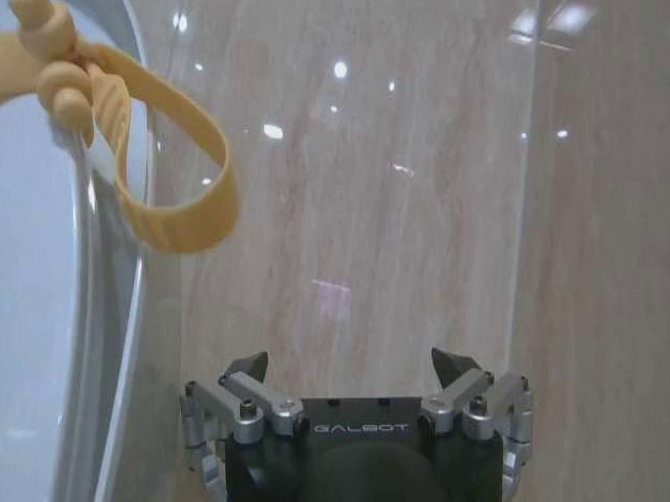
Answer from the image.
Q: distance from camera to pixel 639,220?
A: around 13.6 in
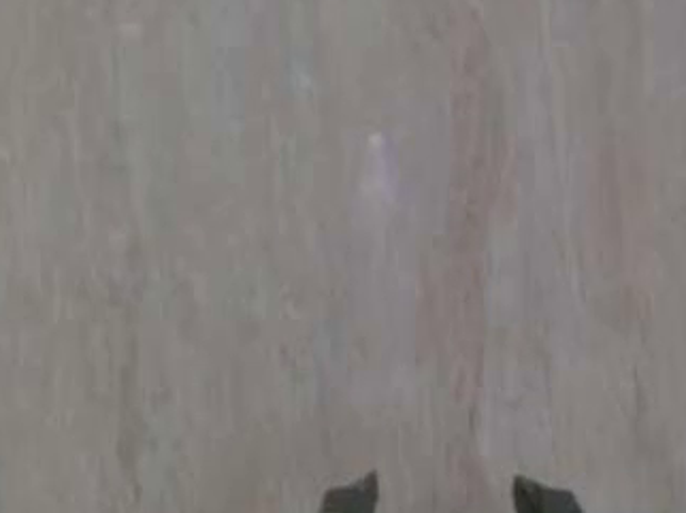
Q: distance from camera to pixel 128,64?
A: around 12.5 in
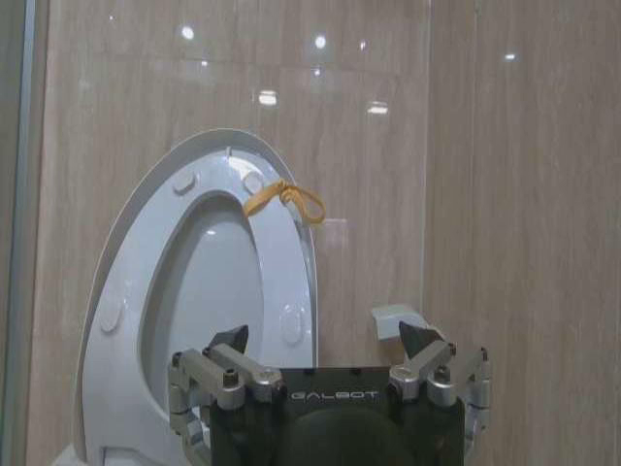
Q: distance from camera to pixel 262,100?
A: around 34.4 in
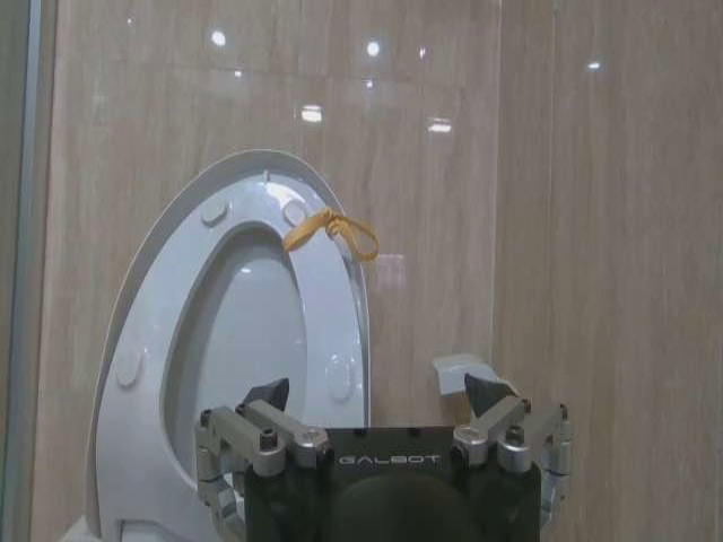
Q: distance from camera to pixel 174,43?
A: around 34.4 in
